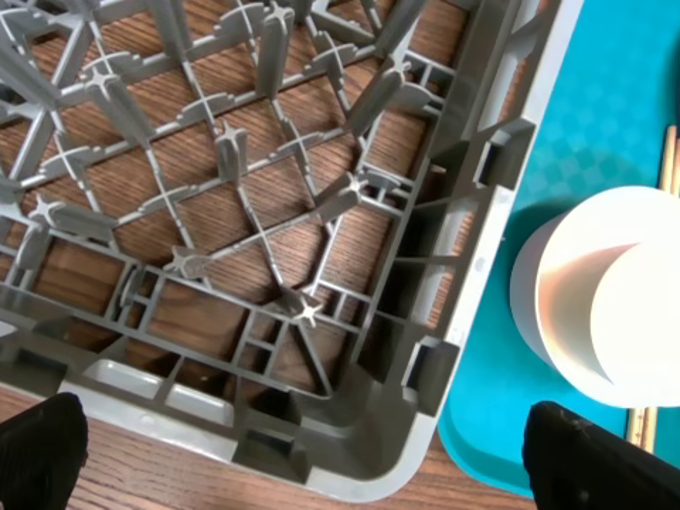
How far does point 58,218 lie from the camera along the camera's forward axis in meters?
0.165

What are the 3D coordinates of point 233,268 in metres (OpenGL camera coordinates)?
(-0.062, -0.008, -0.262)

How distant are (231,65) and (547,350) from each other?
23.5 centimetres

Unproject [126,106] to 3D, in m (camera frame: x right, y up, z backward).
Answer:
(-0.091, 0.063, -0.189)

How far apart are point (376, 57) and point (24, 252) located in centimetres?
22.3

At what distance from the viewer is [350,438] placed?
209 mm

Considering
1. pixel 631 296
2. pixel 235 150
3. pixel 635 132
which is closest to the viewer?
pixel 235 150

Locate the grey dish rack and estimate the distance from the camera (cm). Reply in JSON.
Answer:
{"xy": [207, 213], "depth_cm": 25.9}

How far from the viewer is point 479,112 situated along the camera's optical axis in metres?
0.228

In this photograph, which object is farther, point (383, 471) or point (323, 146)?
point (323, 146)

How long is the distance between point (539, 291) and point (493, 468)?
0.387ft

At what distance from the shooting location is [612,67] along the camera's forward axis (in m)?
0.314

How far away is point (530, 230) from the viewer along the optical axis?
0.299 metres

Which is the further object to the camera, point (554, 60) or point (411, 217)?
point (411, 217)

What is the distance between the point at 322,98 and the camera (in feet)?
0.900

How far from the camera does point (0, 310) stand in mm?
187

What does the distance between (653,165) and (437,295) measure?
0.206 m

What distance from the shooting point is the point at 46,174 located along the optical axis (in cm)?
22.7
